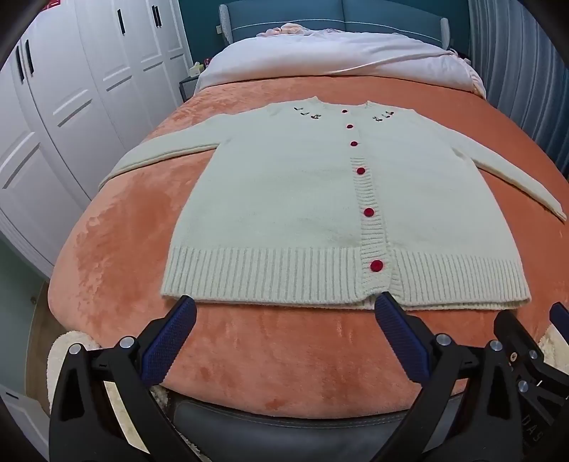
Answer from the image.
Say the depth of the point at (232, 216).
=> 25.2 centimetres
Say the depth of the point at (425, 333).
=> 6.6 centimetres
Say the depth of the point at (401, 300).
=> 16.5 centimetres
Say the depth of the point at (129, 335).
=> 17.4 centimetres
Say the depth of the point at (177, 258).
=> 21.3 centimetres
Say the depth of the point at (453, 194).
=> 23.7 centimetres
